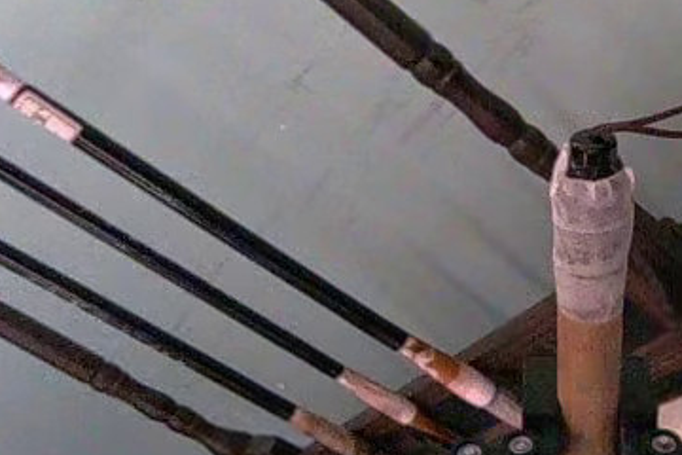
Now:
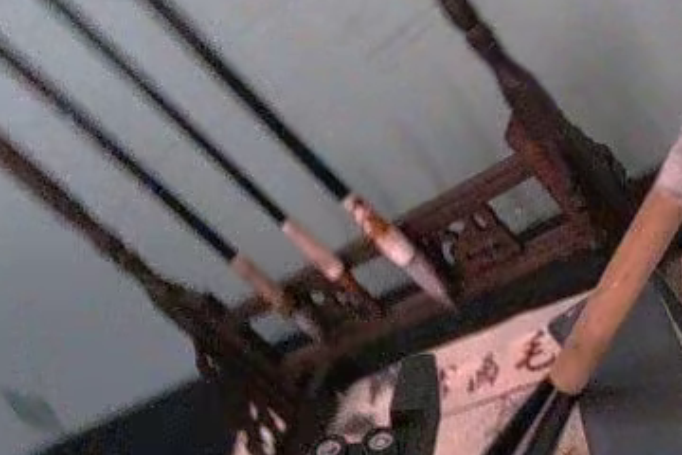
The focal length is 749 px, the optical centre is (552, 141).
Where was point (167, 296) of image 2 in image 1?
[234, 453]
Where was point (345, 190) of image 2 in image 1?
[400, 336]
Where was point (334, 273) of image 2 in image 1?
[406, 419]
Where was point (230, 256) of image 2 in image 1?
[288, 414]
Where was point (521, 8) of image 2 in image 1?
[573, 60]
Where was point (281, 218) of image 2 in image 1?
[335, 372]
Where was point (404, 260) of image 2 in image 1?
[483, 402]
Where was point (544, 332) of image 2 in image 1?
hidden
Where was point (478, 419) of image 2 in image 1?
out of view
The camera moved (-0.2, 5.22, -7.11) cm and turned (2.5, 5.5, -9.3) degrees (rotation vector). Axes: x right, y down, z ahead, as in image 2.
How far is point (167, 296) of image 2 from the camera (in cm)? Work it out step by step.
Same point in image 1: (234, 453)
Lens distortion: small
Without the rotation = (234, 453) rotated by (-2.5, -5.5, 9.3) degrees = (85, 443)
Disparity in y = 443 - 296 = 147 px
Pixels from centre = 443 - 141 = 302 px
Depth = (focal length × move down - pixels from centre × move ahead) / disparity = (749 × 5.22 - 302 × (-7.11)) / 147 = (3909.78 - (-2147.22)) / 147 = 6057 / 147 = 41.2 cm
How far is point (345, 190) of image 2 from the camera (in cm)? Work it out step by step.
Same point in image 1: (400, 336)
Lens distortion: small
Without the rotation = (400, 336) rotated by (-2.5, -5.5, 9.3) degrees = (288, 343)
Disparity in y = 343 - 190 = 153 px
Pixels from centre = 343 - 141 = 202 px
Depth = (focal length × move down - pixels from centre × move ahead) / disparity = (749 × 5.22 - 202 × (-7.11)) / 153 = (3909.78 - (-1436.22)) / 153 = 5346 / 153 = 34.9 cm
